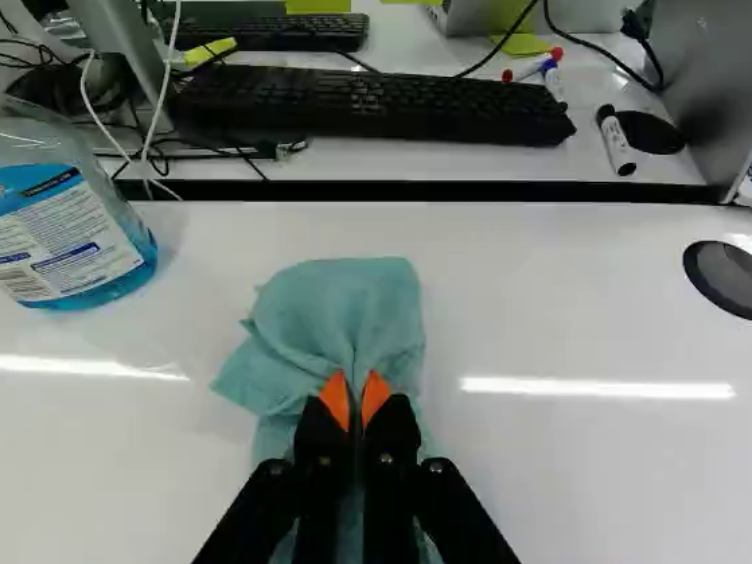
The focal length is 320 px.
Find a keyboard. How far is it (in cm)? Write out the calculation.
Position in the image: (261, 26)
Edges: (181, 24), (368, 27)
Apparent size = √((368 - 181)² + (27 - 24)²) = 187 px
True size ≈ 29.7 cm
Distance = focal length × true size / apparent size = 320 × 29.7 / 187 = 50.8 cm
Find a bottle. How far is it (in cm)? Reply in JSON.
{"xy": [10, 190], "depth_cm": 18.1}
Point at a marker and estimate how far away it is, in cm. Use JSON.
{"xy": [557, 53], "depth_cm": 44.9}
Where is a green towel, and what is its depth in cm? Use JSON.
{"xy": [323, 318], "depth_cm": 21.5}
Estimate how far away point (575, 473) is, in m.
0.21
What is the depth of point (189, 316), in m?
0.26
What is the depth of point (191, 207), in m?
0.33
